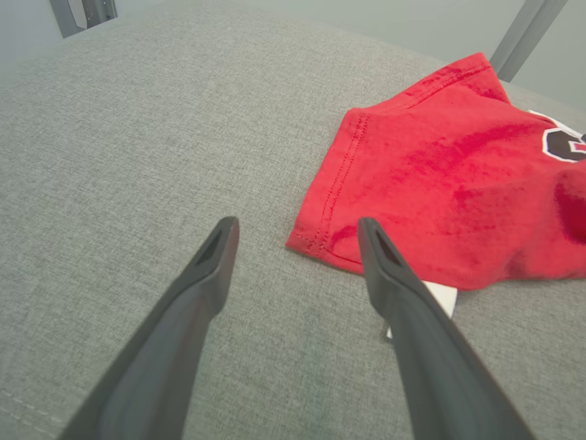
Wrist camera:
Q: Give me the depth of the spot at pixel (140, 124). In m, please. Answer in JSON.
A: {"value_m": 0.188}
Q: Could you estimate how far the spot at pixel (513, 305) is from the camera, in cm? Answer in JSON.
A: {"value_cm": 15.3}
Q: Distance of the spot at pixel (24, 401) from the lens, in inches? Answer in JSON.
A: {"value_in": 4.3}
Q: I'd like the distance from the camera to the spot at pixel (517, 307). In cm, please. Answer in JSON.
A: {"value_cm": 15.3}
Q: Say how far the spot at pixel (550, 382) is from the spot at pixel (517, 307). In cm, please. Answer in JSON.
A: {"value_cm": 3.5}
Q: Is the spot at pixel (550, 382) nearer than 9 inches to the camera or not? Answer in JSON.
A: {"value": true}
